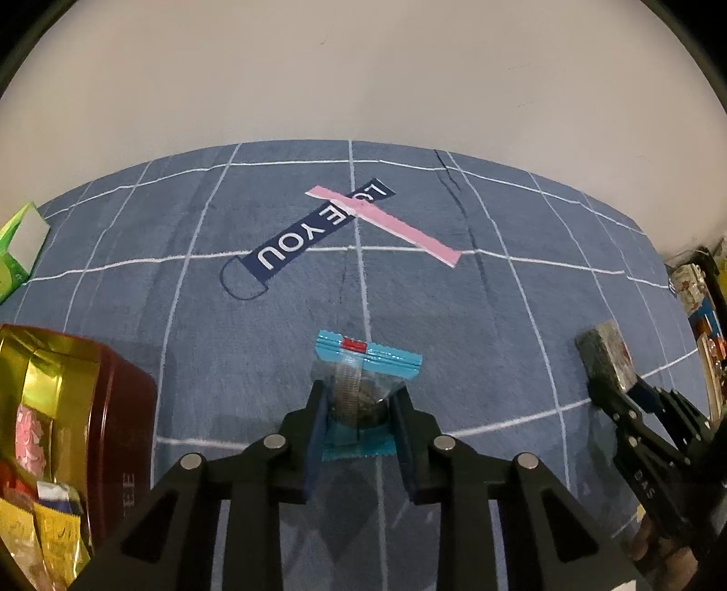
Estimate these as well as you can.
Query: Is the spot at pixel column 520, row 132 or is the spot at pixel column 173, row 284 the farther one from the camera? Return JSON.
Result: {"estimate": "spot at pixel column 520, row 132"}
Query: At what distance from the camera does the spot at pixel column 235, row 167 appear (inches)? Return JSON.
Result: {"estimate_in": 9.1}
Query: What's the distance to the spot at pixel column 360, row 339 from the camera position (inches)? Return JSON.
Result: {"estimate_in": 6.1}
Query: distance from the spot at pixel column 229, row 127 to the spot at pixel column 360, row 339 (inches)? Return JSON.
Result: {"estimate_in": 11.1}
Query: Depth of the spot at pixel column 385, row 523 from the viewer (inches)? Return JSON.
Result: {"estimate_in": 4.3}
Query: how far behind the spot at pixel column 169, row 406, depth-wise, is the spot at pixel column 229, row 127 (inches)? Return JSON.
Result: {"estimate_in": 4.6}
